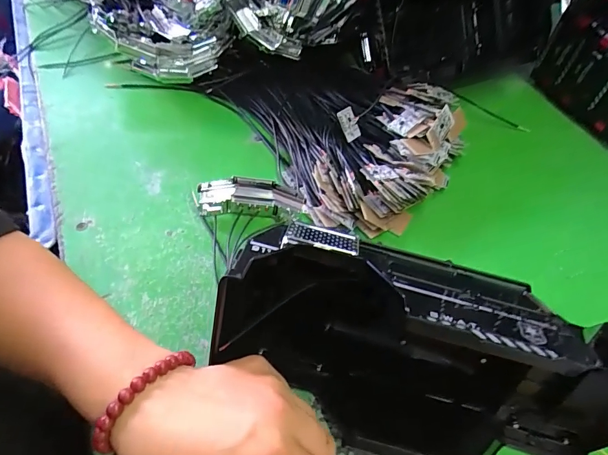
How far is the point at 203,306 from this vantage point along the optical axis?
33.0 centimetres

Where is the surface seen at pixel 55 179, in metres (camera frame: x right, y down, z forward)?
(-0.244, -0.047, 0.391)

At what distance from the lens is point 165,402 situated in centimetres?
20.9

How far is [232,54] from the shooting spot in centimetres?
52.0

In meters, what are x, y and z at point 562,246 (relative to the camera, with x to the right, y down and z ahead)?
(0.265, 0.020, 0.408)

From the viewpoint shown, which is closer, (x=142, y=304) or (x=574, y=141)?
(x=142, y=304)

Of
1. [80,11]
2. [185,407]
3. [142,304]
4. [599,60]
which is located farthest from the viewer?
[80,11]

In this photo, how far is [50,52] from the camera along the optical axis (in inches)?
20.43

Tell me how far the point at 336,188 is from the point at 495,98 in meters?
0.311

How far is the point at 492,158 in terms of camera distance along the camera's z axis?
464 mm

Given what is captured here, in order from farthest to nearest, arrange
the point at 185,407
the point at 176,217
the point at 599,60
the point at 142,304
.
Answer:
the point at 599,60 > the point at 176,217 > the point at 142,304 > the point at 185,407

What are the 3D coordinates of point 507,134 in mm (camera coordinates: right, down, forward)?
(256, -117, 500)

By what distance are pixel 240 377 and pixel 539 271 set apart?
0.315 m

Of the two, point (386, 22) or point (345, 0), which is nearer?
point (345, 0)

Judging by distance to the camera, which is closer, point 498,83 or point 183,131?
point 183,131

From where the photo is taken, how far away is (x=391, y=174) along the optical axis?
0.399 metres

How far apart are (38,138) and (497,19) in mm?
610

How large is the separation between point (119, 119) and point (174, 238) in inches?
7.82

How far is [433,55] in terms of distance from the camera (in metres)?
0.523

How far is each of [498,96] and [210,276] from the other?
0.464m

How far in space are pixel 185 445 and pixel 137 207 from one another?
249 mm

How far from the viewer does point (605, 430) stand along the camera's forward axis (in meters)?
0.266

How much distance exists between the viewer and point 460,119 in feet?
1.507
